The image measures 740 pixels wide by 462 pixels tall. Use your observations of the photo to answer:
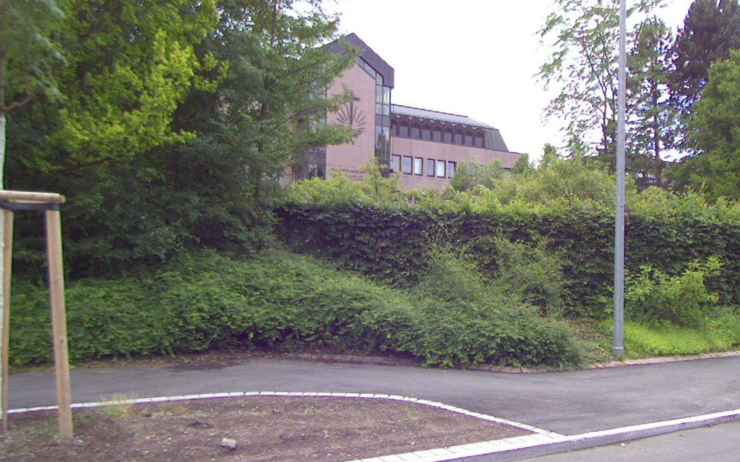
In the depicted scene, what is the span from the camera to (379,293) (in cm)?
968

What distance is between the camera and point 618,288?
34.7ft

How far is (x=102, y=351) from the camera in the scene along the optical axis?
8.49m

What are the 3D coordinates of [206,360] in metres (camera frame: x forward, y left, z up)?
(8.60, 2.26, -1.73)

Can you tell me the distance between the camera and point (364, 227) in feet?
39.1

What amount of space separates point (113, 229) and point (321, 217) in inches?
149

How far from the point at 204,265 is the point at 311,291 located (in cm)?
182

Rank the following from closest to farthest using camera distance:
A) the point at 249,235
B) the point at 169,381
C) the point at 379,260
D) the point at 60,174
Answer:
the point at 169,381, the point at 60,174, the point at 249,235, the point at 379,260

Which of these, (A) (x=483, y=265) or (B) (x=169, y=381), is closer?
(B) (x=169, y=381)

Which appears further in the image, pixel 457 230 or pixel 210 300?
pixel 457 230

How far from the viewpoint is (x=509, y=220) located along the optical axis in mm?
11465

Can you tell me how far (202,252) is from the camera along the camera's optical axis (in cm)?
1073

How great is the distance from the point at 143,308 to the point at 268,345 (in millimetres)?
1872

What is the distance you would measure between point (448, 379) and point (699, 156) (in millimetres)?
24344

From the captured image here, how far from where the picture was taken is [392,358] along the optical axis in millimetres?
8818

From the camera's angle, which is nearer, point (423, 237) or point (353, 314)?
point (353, 314)

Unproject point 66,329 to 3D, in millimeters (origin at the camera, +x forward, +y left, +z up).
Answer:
(8271, 3950, -1249)

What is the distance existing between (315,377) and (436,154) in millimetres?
61096

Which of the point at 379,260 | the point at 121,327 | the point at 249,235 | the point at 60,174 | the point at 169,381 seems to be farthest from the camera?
the point at 379,260

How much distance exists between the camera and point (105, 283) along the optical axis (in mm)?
9206

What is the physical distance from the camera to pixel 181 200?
10681 millimetres

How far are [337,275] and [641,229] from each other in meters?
5.89

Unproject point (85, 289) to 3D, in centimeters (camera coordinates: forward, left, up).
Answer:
(892, 398, -81)
